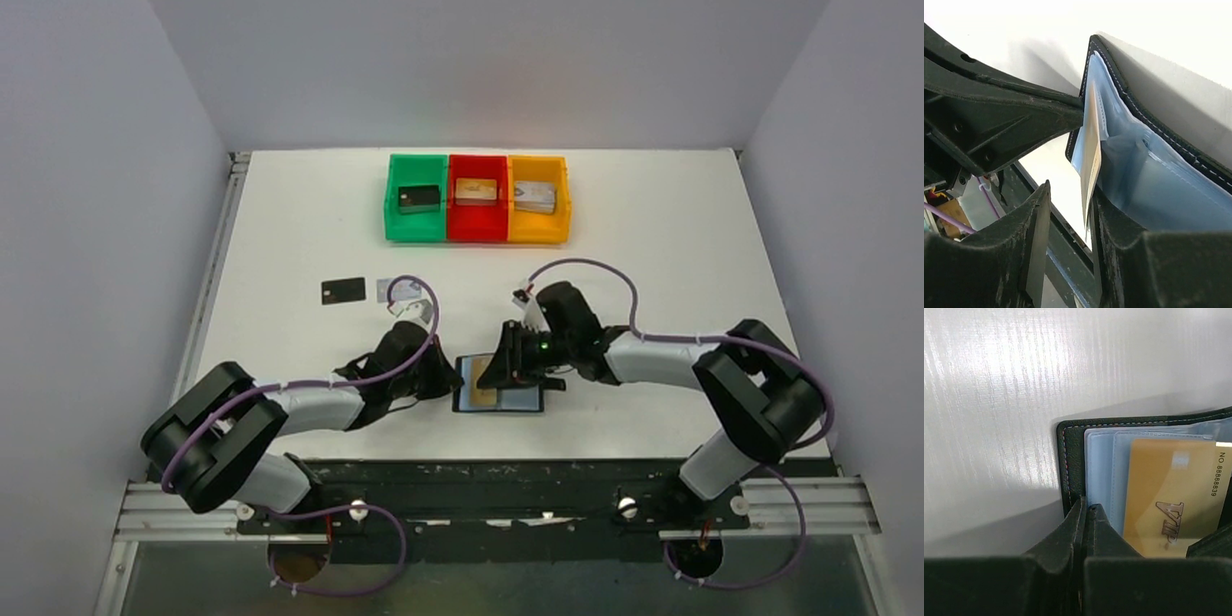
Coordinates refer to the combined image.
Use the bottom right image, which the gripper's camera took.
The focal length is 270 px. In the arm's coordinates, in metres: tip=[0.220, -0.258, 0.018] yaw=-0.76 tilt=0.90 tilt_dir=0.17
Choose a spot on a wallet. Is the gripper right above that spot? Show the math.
Wallet: pixel (1068, 458)
Where the gripper would land: (1083, 506)
Error right in the image ~ -0.012 m
Error up in the image ~ 0.029 m
Image right, in the arm's axes = (cos(yaw), sin(yaw)) = (cos(-0.76), sin(-0.76)) = (0.725, -0.689)
Image up, in the arm's axes = (-sin(yaw), cos(yaw)) = (0.689, 0.725)
Move = error right * image right + error up * image up = -0.012 * (0.725, -0.689) + 0.029 * (0.689, 0.725) = (0.011, 0.029) m
Target = tip + move = (0.220, -0.258) + (0.011, 0.029) = (0.231, -0.229) m
Length of the move = sqrt(0.011**2 + 0.029**2) = 0.031 m
Lined up (within 0.02 m)? 0.031 >= 0.02, so no
